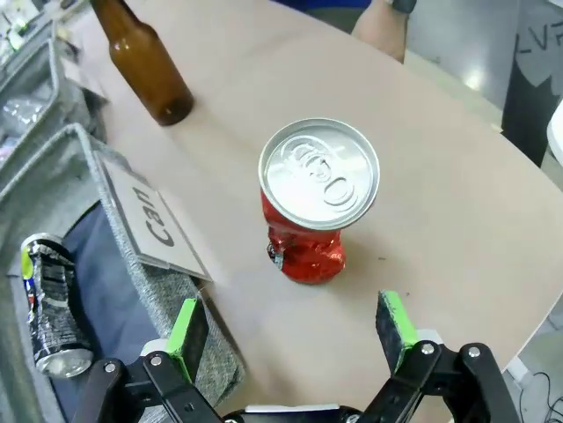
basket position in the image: (171, 294)
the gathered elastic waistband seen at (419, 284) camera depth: not in frame
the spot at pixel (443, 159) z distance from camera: 252 mm
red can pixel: (318, 203)
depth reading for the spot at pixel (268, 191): 130 mm
